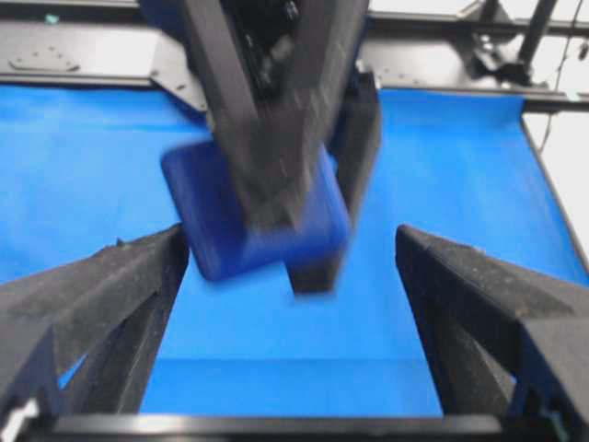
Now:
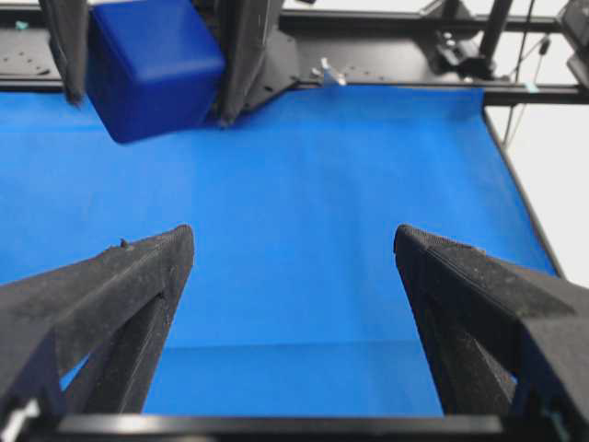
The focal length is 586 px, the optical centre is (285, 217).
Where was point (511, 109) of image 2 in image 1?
[549, 116]
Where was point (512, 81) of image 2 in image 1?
[551, 88]
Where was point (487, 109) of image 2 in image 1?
[524, 116]
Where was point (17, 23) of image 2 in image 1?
[48, 17]
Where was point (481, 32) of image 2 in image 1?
[520, 37]
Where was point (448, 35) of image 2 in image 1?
[485, 39]
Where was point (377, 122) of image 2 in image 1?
[411, 128]
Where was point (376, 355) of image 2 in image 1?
[406, 370]
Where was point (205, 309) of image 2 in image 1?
[232, 316]
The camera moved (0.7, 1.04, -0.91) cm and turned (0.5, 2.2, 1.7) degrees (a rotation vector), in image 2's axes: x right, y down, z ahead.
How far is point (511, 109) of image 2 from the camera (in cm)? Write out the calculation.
In image 1: (549, 116)
Lens distortion: small
Corrected for the turn = (549, 116) rotated by (-0.5, -2.2, -1.7) degrees = (519, 116)
Parallax in x = 519 − 511 = 8 px, too small to triangulate
Estimated depth ≈ 68.0 cm
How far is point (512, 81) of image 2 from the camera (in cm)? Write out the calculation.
In image 1: (551, 88)
Lens distortion: small
Corrected for the turn = (551, 88) rotated by (-0.5, -2.2, -1.7) degrees = (520, 88)
Parallax in x = 520 − 512 = 8 px, too small to triangulate
Estimated depth ≈ 72.6 cm
